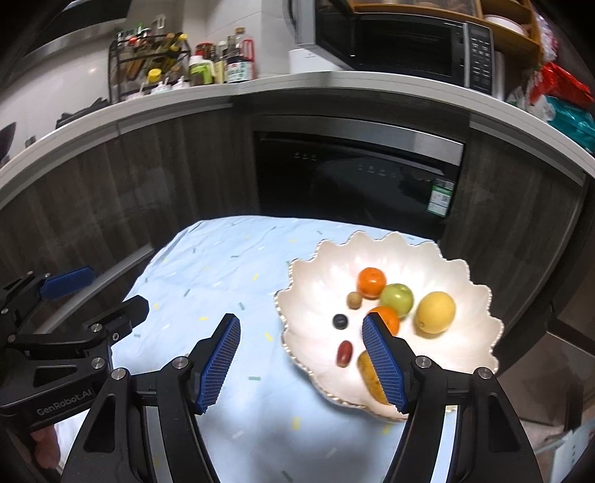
how far away is the spot at x=417, y=158 from the camera in this shot
Reply in plain English. -> Roughly 41.5 cm.
Give the depth of the spot at x=273, y=411 relative to the camera. Reply in plain English. -> About 20.2 cm.
Given the spot at x=365, y=174 and the spot at x=207, y=160, return the one farther from the camera. Reply in plain English. -> That would be the spot at x=207, y=160.
70 cm — is the spot at x=174, y=264 closer than that to the camera? Answer yes or no. -> Yes.
